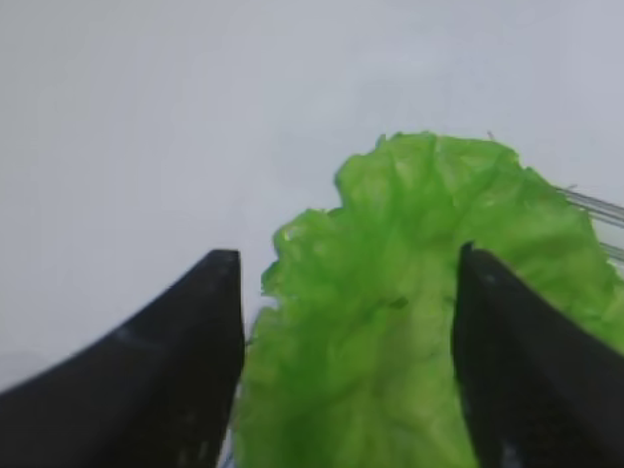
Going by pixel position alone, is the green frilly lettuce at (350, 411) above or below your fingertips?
Below
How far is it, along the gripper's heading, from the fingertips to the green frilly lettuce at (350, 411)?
15 millimetres
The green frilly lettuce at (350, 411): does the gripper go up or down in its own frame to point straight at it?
Down
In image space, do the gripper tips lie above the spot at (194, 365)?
Yes
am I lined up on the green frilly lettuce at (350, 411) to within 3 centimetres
No
